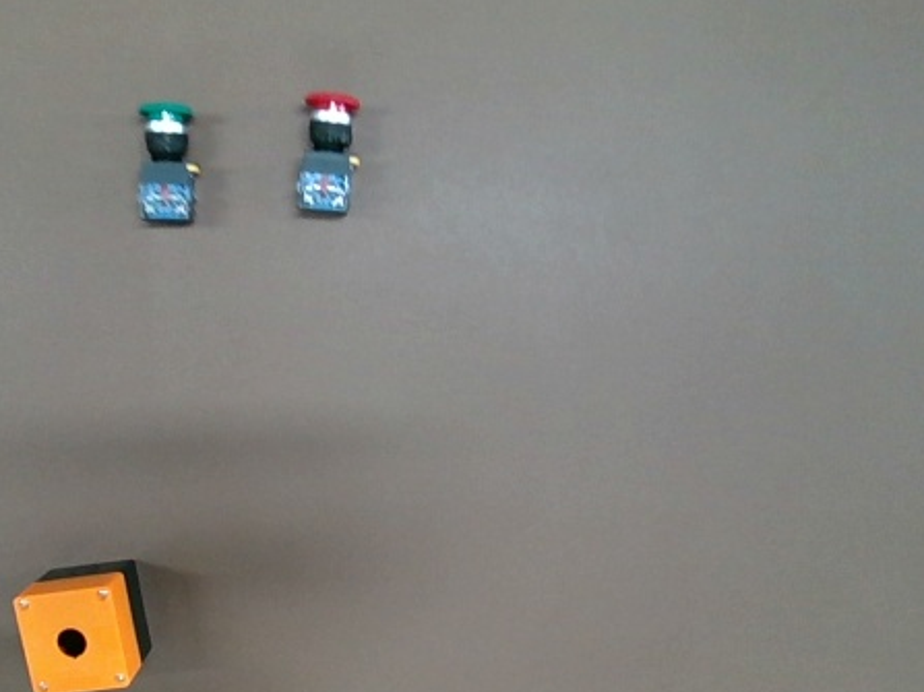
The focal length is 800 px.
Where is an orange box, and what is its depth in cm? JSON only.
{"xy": [83, 626], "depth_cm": 57.8}
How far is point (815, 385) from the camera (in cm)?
59.1
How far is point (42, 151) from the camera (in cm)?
58.2
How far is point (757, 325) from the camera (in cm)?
58.5
